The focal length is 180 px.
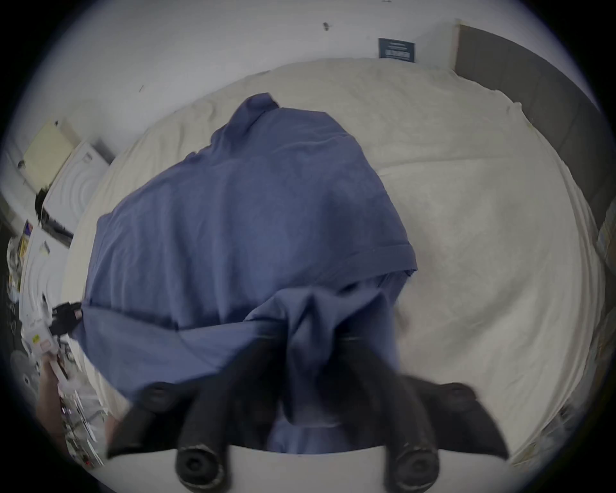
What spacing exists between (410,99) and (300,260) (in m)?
0.348

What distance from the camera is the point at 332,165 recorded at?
0.158 m

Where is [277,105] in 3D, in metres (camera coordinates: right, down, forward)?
(-0.046, -0.216, 0.223)

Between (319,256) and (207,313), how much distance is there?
0.366 ft

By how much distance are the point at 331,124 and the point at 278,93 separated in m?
0.244

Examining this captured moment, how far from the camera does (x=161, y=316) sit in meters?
0.147

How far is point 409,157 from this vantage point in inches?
6.50

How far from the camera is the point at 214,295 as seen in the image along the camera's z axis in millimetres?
144

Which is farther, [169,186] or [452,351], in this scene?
[169,186]

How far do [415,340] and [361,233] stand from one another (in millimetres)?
90

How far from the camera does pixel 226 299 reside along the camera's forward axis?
0.449ft

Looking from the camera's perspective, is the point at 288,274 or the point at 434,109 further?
the point at 434,109

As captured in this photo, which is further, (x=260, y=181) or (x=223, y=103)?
(x=223, y=103)

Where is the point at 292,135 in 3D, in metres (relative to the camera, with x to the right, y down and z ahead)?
(-0.018, -0.130, 0.187)

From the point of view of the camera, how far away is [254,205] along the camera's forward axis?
6.37 inches

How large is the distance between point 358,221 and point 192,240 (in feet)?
0.537

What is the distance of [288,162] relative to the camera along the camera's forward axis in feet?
0.564

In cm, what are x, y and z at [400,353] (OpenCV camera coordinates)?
(6.5, 7.5, 10.3)

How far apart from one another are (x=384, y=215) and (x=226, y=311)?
14.9cm

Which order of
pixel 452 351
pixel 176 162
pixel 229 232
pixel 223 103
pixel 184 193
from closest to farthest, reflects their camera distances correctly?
pixel 452 351 < pixel 229 232 < pixel 184 193 < pixel 176 162 < pixel 223 103

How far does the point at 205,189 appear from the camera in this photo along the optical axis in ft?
0.614

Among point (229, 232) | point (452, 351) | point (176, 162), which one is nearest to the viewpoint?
point (452, 351)

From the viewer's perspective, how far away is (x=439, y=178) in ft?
0.488
